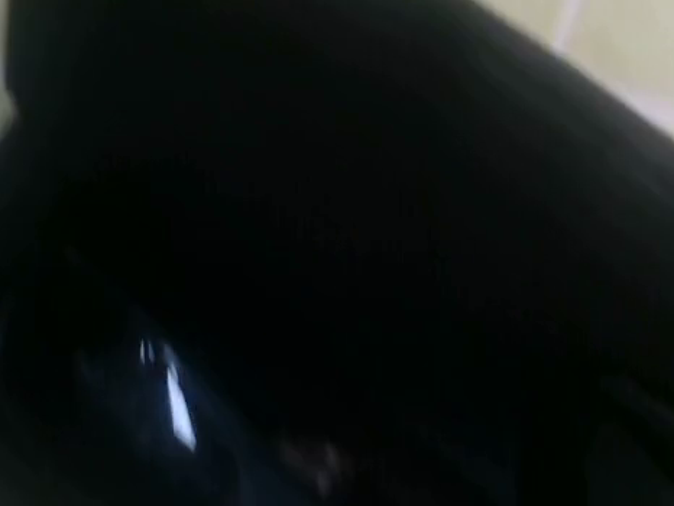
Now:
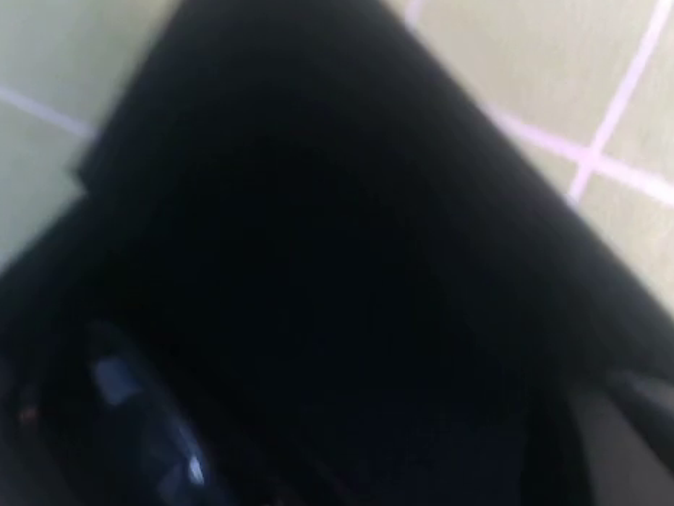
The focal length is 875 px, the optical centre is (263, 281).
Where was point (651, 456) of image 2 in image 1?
on the gripper
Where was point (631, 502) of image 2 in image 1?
on the gripper
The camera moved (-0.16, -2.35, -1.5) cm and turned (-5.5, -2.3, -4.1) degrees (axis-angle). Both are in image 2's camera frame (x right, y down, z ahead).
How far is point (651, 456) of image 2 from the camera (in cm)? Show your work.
In image 1: it moves with the camera, so can't triangulate
Depth by eye ~ 9.2 cm
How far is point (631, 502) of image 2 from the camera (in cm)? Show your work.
In image 1: it moves with the camera, so can't triangulate
Depth by eye ~ 7.9 cm
